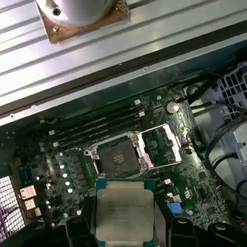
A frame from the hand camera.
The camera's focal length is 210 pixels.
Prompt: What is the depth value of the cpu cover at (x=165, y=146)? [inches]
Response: The camera is 13.6 in from the cpu cover at (x=165, y=146).

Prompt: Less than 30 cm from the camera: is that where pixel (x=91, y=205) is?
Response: Yes.

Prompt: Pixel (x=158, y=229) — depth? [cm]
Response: That's 13.3 cm.

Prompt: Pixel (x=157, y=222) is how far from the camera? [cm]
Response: About 13.6 cm.

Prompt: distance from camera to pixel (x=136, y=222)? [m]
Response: About 0.149 m.

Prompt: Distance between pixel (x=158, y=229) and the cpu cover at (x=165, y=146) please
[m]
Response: Approximately 0.218 m.

